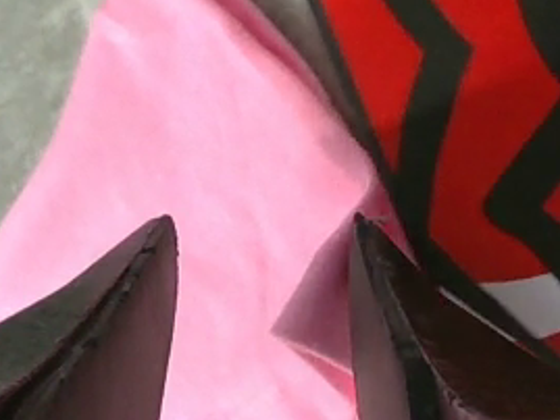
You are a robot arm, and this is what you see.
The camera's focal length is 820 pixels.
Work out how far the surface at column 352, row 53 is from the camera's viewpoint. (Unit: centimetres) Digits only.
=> 12.5
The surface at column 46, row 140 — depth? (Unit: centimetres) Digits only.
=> 23.8
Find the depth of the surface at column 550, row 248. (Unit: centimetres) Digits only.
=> 12.0
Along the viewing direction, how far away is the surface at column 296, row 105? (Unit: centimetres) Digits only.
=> 17.0
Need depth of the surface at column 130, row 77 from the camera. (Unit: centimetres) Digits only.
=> 19.5
